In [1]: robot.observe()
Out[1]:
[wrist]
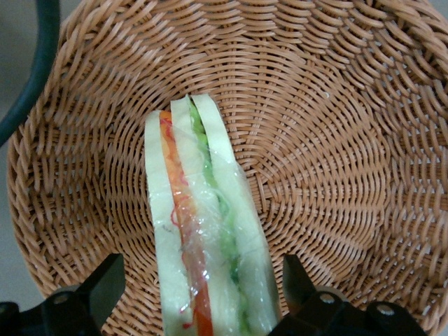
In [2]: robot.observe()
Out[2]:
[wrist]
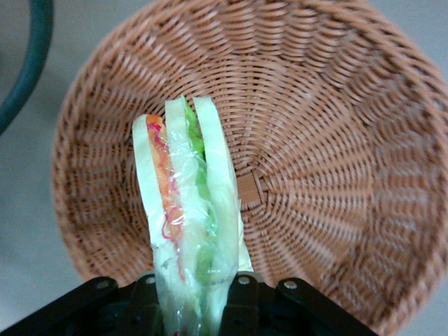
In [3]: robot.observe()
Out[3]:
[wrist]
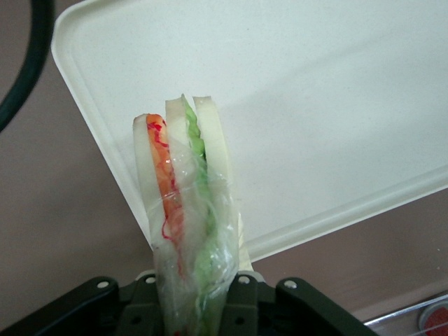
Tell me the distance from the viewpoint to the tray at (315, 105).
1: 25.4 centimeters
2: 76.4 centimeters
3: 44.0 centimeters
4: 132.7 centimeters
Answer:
1
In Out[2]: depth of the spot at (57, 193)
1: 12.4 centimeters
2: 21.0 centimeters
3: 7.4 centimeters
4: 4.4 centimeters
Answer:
2
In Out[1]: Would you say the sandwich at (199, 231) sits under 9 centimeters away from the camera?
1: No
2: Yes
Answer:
1
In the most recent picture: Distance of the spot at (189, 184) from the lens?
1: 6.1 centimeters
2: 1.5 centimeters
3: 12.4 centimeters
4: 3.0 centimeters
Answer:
3
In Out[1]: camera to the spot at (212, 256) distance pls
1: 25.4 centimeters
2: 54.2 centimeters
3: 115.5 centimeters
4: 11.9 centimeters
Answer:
4
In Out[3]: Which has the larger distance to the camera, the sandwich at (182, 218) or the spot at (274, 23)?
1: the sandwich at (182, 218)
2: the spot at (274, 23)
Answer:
2
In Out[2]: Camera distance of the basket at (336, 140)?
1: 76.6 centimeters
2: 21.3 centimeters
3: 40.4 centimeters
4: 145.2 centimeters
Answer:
2
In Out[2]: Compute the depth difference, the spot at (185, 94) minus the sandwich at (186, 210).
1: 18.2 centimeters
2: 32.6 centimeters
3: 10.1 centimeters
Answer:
3
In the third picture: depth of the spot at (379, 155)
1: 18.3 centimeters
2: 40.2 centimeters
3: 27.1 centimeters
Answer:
3
